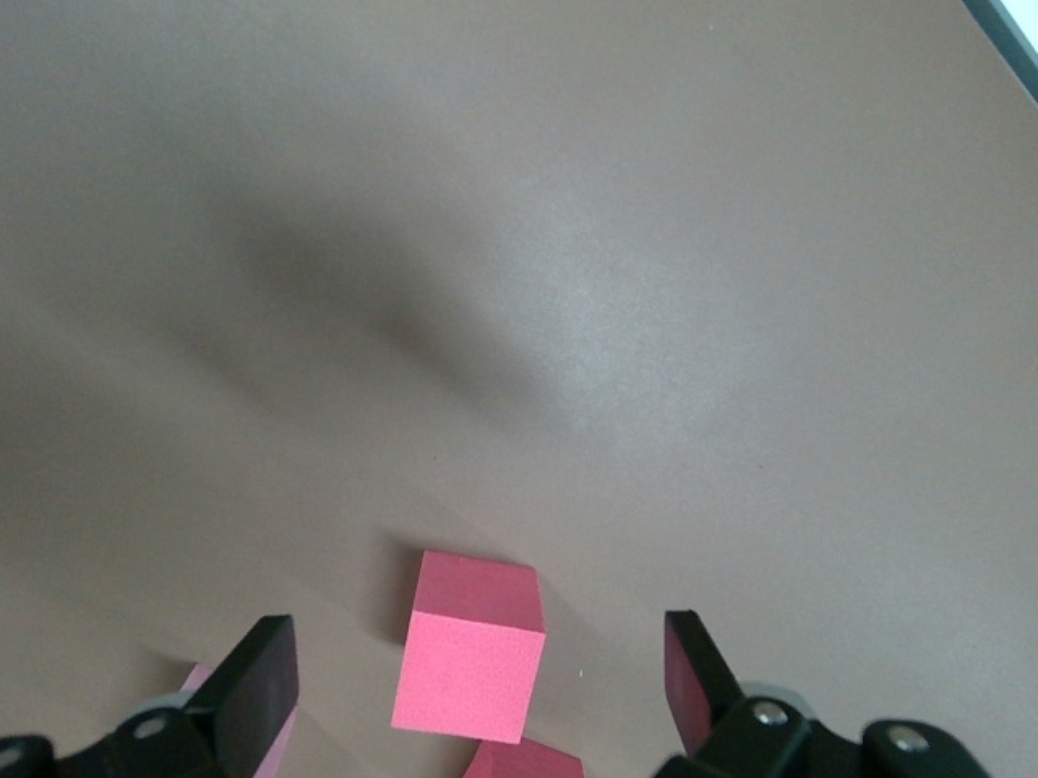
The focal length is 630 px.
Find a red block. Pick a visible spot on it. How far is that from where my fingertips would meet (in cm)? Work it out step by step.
Where the fingertips would meet: pixel (481, 619), depth: about 16.4 cm
Red block: pixel (474, 647), depth: about 27.6 cm
Forward = object depth - fingertip depth = 27.6 - 16.4 = 11.2 cm
Right of the fingertips: about -1.1 cm
Down from the fingertips: about 5.3 cm
Straight-line distance = sqrt(forward^2 + right^2 + down^2) = sqrt(11.2^2 + (-1.1)^2 + 5.3^2) = 12.4 cm
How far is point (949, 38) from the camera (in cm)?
29.0
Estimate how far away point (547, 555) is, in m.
0.33
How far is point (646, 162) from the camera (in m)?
0.29
